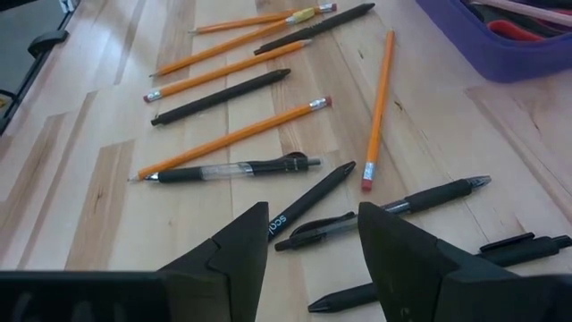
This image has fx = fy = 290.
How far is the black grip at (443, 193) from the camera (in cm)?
17.8
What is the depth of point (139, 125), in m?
0.287
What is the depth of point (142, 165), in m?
0.255
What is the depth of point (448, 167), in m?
0.196
